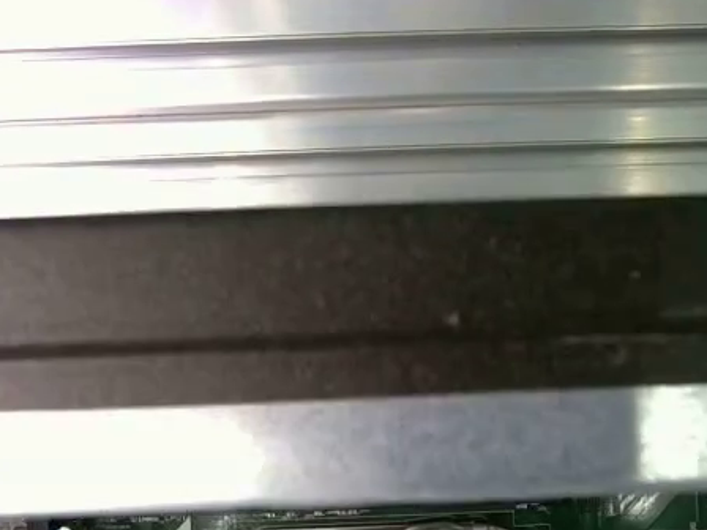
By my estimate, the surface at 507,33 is 9 inches from the camera.
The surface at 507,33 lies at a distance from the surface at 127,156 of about 5 inches.
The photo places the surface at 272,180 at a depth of 9 inches.
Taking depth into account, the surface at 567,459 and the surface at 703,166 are 8 inches apart.
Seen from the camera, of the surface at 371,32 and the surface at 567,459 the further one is the surface at 371,32.
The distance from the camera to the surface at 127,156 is 9 inches.
